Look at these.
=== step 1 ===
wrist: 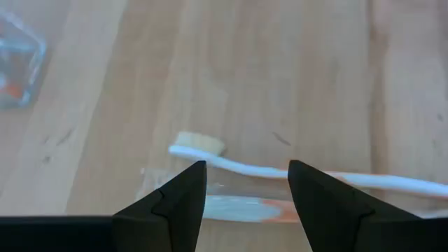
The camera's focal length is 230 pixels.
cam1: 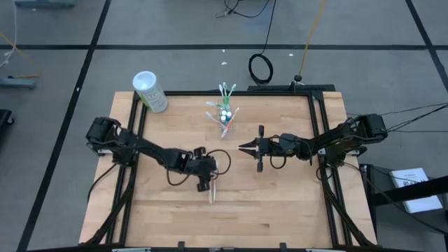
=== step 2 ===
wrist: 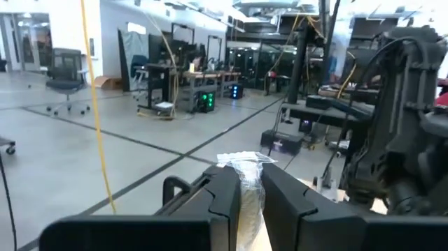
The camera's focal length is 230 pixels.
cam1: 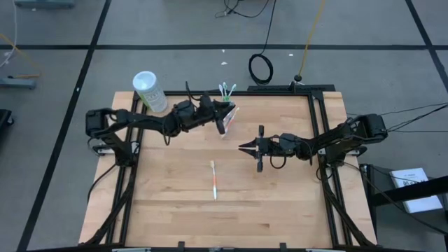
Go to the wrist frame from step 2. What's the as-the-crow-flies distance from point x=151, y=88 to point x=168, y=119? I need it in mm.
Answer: 823
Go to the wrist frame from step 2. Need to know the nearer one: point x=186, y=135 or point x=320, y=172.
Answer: point x=320, y=172
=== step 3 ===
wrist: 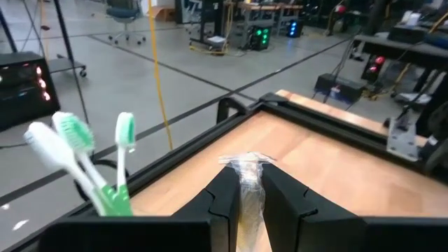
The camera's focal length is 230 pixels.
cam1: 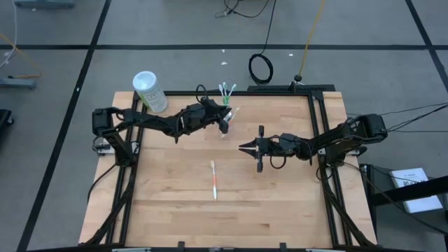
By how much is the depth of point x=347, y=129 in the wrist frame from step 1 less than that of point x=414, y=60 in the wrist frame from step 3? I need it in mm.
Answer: 698
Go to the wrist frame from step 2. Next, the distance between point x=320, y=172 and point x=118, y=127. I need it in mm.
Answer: 2922
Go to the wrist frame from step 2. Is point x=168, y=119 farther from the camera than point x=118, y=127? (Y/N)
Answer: Y
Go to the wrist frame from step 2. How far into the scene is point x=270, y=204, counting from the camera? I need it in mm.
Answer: 85
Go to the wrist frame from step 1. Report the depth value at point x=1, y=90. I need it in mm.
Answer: 170
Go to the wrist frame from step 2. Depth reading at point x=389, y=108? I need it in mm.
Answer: 341
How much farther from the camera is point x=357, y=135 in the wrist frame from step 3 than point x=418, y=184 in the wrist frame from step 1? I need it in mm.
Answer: 355
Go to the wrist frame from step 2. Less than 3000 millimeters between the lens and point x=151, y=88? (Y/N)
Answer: N
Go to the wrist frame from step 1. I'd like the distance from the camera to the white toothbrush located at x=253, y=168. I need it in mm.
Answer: 143
